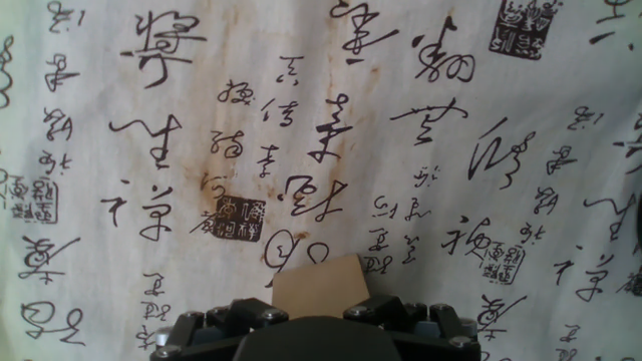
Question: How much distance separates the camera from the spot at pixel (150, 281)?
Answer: 0.295 m.

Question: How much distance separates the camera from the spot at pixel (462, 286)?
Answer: 0.319 m.

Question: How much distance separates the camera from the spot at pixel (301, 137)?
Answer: 0.273 m.

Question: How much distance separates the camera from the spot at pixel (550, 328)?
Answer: 0.338 m.

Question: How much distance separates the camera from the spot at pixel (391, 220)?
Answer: 0.297 m.

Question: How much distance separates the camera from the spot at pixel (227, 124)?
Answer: 0.267 m.

